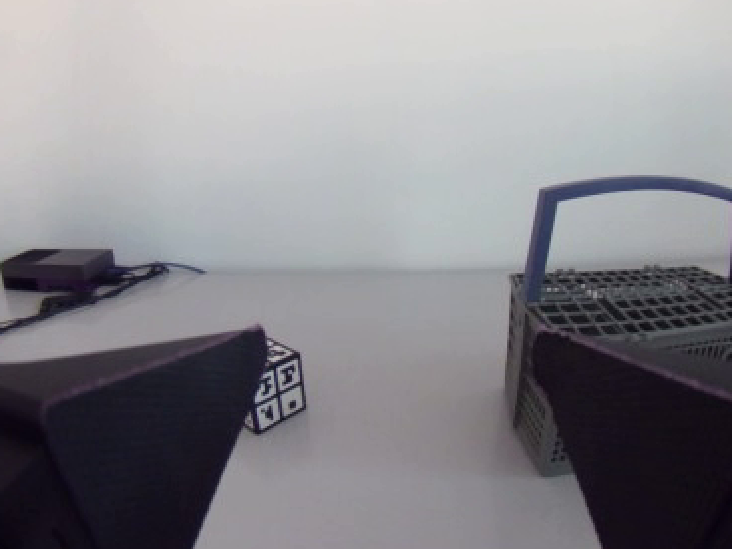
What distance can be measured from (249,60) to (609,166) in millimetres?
697

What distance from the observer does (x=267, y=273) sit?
0.82 meters

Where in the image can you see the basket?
(637, 333)

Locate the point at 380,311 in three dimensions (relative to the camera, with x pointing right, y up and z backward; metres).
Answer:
(0.021, -0.052, -0.635)

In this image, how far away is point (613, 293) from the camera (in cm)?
33.3

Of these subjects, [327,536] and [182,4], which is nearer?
[327,536]

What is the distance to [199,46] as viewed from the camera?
718 millimetres

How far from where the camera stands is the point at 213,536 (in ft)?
0.84

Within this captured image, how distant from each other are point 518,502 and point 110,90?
3.072ft

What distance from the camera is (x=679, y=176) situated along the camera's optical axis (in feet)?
2.42

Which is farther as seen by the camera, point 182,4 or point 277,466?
point 182,4

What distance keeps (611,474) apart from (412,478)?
27.3 cm

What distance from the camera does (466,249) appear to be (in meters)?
0.81

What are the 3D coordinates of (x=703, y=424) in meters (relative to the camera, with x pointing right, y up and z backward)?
(0.045, -0.022, -0.046)

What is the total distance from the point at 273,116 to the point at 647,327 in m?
0.68

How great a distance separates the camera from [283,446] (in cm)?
35.7

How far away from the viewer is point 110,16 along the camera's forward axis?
70.0cm

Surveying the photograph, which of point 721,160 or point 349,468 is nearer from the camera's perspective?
point 349,468
